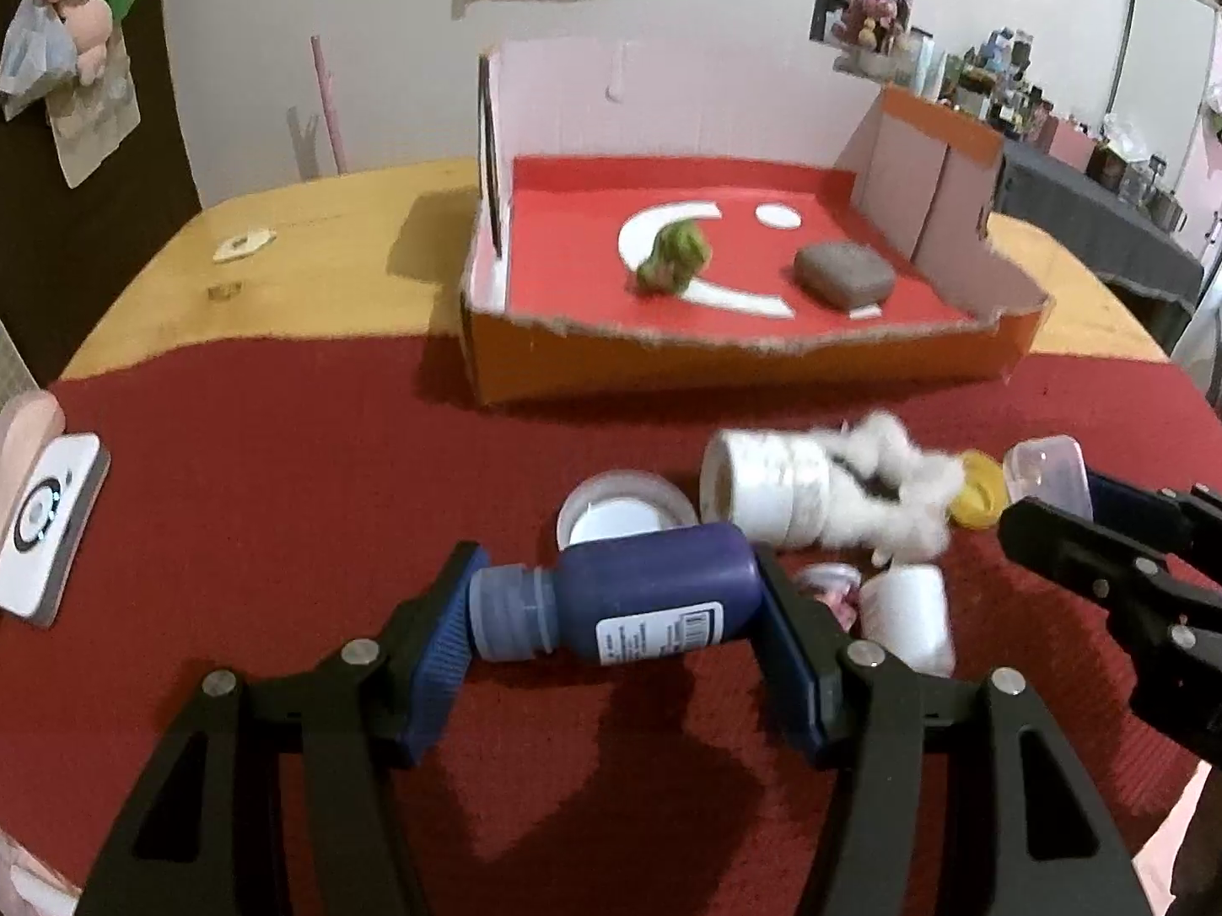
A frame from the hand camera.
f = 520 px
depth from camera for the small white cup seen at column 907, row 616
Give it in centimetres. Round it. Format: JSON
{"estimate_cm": 12}
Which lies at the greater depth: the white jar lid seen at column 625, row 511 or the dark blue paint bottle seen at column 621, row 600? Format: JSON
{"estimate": "white jar lid"}
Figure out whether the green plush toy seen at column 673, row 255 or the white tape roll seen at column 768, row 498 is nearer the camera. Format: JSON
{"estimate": "white tape roll"}
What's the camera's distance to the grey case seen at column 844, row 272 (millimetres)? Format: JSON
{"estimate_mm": 240}
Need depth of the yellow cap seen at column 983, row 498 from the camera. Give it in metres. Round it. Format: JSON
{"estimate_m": 0.16}
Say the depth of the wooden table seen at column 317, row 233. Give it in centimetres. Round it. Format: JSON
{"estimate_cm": 30}
